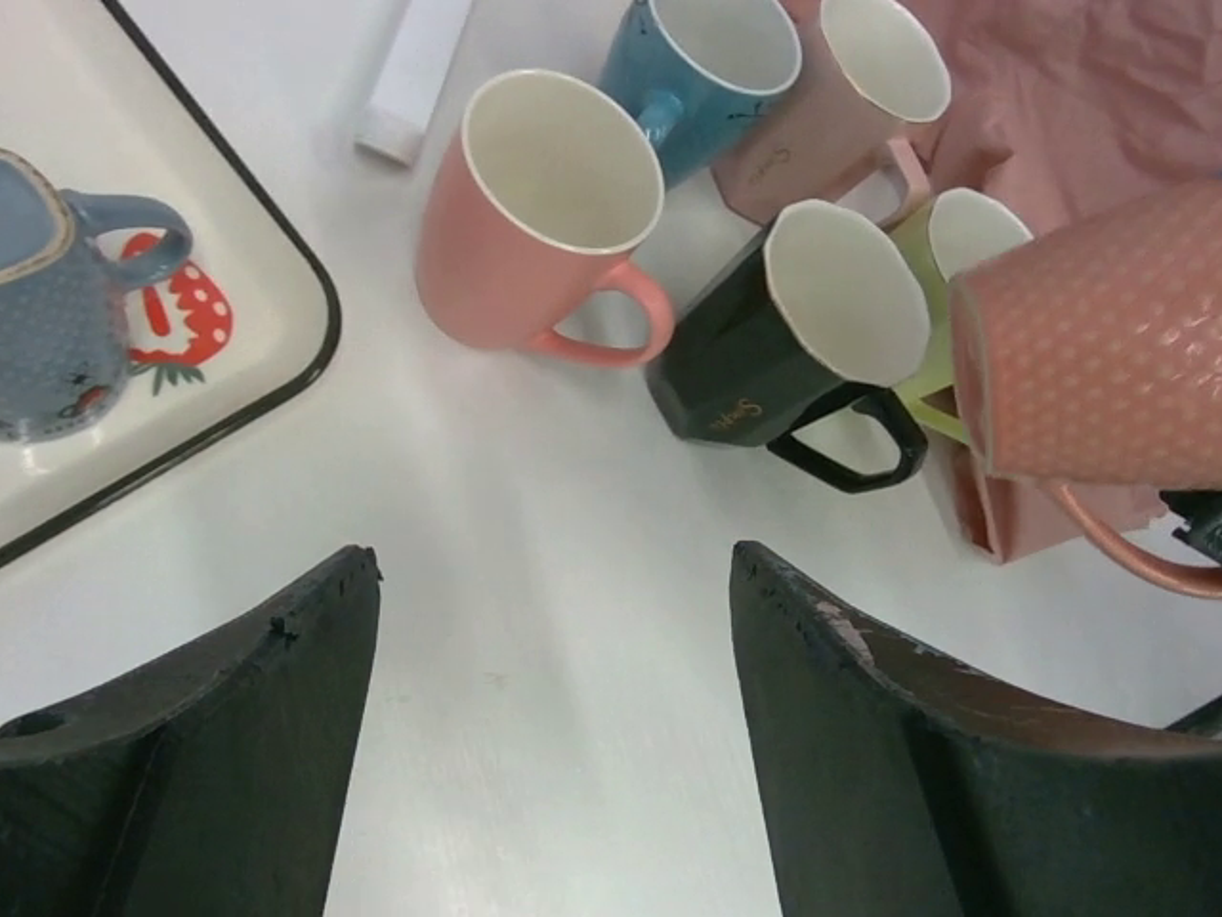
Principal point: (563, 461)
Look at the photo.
Estimate the offset from the camera to the dark pink handle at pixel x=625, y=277 in millimeters, expressed along x right, y down, z forward.
(24, -70, 313)
